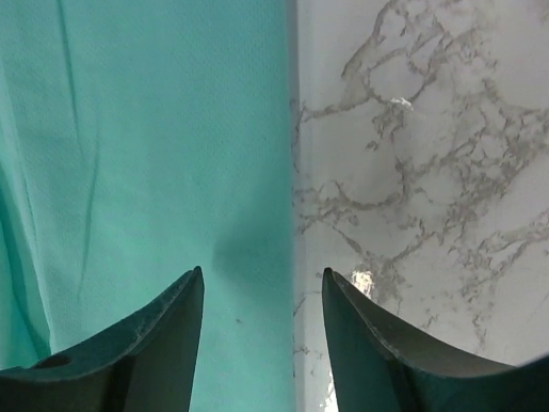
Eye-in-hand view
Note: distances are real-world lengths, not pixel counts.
range point x=530, y=204 to point x=136, y=108: 5.8 inches
range point x=374, y=108 to point x=253, y=287: 3.3 inches
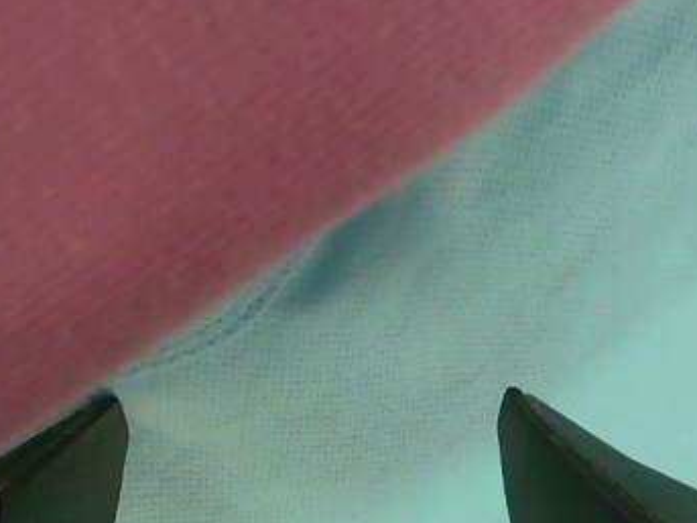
range point x=391, y=369 to point x=549, y=312: 1.6 inches
range point x=78, y=485 to point x=592, y=202: 4.8 inches
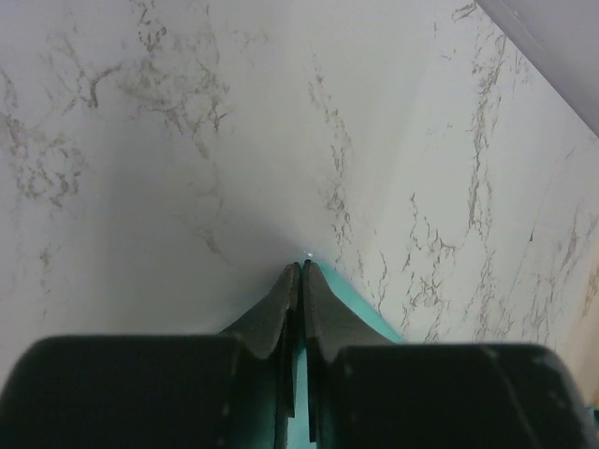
range point x=432, y=140 to point x=571, y=312: 10.2 inches
range point x=420, y=276 to point x=283, y=101: 4.8 inches
